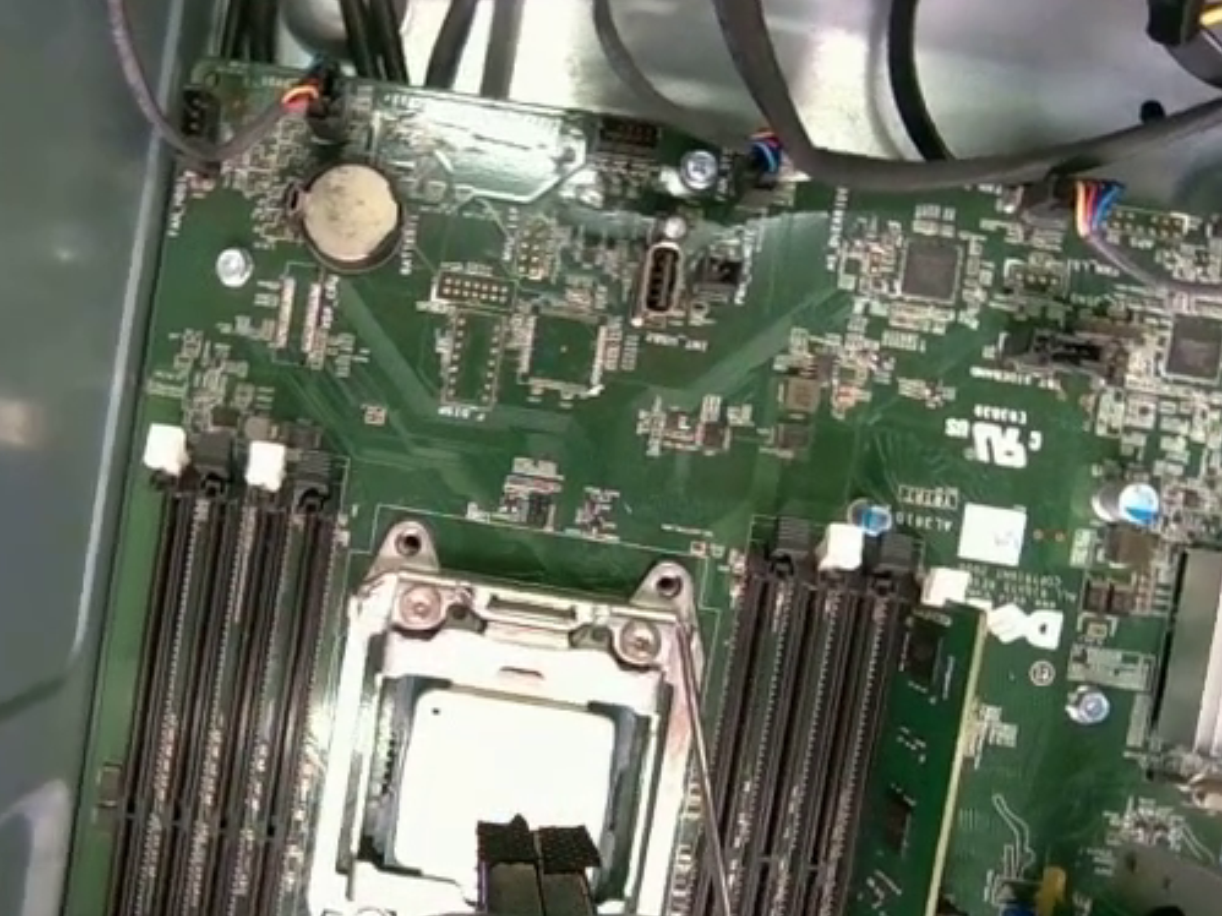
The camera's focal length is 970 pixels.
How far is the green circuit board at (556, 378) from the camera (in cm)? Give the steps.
Real size ≈ 23.4 cm
Opposite edges: (175, 188), (1154, 678)
Size in the image = √((1154 - 175)² + (678 - 188)²) = 1095 px
Distance from the camera = focal length × real size / size in the image = 970 × 23.4 / 1095 = 20.7 cm
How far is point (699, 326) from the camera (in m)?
0.205
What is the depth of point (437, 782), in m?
0.200
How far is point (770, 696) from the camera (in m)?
0.204
